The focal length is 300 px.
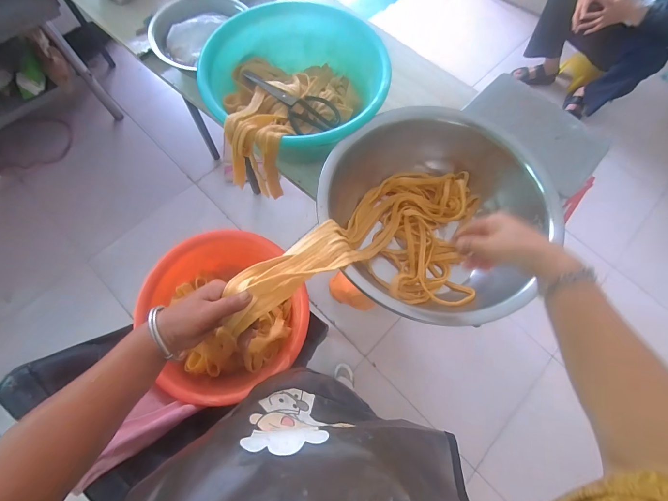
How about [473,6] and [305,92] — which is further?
[473,6]

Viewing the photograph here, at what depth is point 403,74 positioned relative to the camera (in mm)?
1012

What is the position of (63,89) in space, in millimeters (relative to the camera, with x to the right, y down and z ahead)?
(-1126, -669, 1266)

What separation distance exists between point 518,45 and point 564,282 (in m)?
2.006

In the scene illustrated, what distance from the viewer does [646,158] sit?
5.807 ft

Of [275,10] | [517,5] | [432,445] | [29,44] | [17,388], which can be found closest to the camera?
[432,445]

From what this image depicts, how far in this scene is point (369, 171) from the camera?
745 mm

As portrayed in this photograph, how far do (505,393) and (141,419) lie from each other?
1.354 m

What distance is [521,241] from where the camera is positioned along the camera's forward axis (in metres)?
0.367

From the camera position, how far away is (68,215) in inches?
60.86

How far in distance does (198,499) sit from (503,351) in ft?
4.715

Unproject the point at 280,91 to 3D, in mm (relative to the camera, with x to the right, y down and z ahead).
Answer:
(-120, -357, 683)

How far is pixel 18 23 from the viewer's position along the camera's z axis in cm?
124.4

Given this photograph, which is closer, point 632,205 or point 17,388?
point 17,388

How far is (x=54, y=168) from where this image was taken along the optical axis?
1.543 m

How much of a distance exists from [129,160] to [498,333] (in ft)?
6.615

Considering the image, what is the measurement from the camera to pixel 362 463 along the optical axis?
25.0cm

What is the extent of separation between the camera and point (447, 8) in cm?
179.1

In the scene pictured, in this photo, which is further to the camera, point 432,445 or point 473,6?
point 473,6

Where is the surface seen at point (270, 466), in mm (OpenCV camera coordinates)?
(-51, 174, 245)

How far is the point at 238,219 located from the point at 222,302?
1170 mm

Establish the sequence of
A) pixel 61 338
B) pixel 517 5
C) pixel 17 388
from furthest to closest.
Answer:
1. pixel 517 5
2. pixel 61 338
3. pixel 17 388

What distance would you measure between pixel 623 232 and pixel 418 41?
1.681 meters
